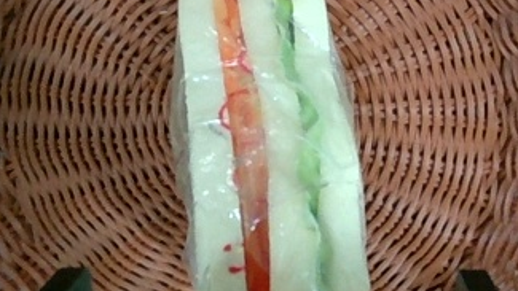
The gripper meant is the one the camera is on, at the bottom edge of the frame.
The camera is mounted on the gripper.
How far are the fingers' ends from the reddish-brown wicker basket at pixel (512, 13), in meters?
0.141
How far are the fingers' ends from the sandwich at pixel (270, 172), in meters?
0.029
